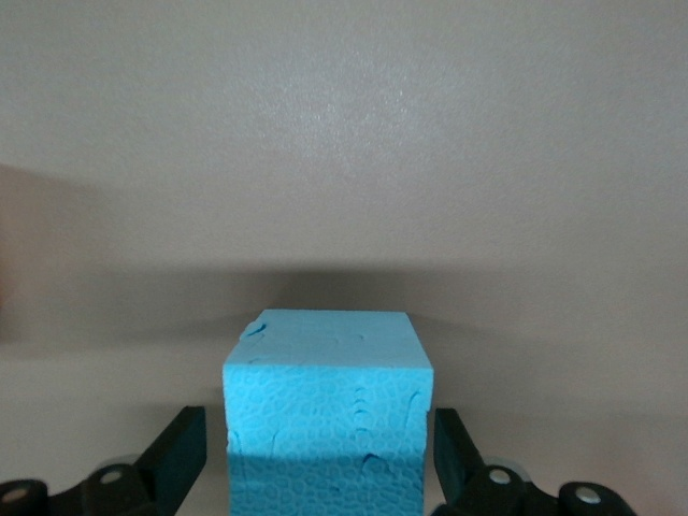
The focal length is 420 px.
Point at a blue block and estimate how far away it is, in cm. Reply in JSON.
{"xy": [328, 389], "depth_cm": 11.3}
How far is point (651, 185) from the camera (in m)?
0.167
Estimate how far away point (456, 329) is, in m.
0.175
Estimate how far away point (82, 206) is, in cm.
16.5
